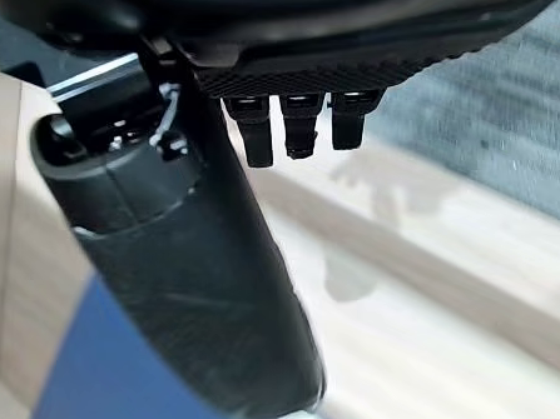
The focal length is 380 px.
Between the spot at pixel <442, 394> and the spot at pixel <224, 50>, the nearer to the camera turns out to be the spot at pixel <224, 50>.
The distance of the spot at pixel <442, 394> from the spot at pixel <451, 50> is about 22.6 centimeters.
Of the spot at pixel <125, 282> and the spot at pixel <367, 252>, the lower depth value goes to the spot at pixel <125, 282>.
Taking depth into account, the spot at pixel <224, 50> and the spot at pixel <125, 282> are 4.0 centimeters apart.
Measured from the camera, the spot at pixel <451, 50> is 6.7 centimeters away.
